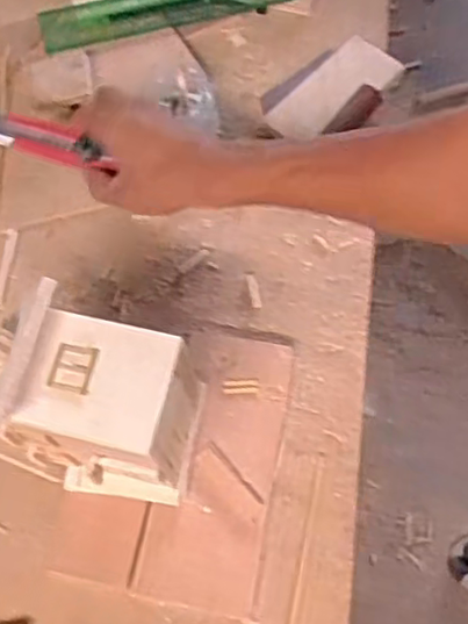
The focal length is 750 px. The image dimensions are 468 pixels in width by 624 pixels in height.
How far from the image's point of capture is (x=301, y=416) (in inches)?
23.12

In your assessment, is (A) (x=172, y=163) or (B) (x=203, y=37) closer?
(A) (x=172, y=163)

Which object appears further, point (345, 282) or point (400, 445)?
point (400, 445)

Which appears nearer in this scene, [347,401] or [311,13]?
[347,401]

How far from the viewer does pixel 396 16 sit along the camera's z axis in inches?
64.89

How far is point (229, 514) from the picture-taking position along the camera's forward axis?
1.791 ft

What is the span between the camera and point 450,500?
1.325m

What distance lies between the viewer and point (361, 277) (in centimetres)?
63.4

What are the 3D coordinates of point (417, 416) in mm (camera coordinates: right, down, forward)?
(331, 184, 1377)

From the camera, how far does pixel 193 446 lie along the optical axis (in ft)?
1.820

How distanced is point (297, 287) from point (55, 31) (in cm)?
35.4

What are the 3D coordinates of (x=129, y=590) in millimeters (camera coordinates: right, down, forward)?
(-72, 191, 541)

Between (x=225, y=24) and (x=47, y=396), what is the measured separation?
1.491ft

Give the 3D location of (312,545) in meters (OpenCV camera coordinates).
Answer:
(0.056, 0.164, 0.553)

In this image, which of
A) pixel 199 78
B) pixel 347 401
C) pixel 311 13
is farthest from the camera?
pixel 311 13

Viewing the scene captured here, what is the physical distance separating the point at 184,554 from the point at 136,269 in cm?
23.6

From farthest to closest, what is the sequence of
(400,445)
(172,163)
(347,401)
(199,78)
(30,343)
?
(400,445) > (199,78) > (347,401) > (172,163) > (30,343)

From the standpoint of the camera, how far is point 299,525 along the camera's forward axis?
0.559 m

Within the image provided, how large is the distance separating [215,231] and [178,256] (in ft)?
0.128

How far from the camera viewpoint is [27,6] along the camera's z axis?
78.4 cm

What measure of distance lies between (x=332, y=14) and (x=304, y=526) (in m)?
0.499

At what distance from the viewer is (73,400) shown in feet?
1.464

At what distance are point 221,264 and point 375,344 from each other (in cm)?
83.2
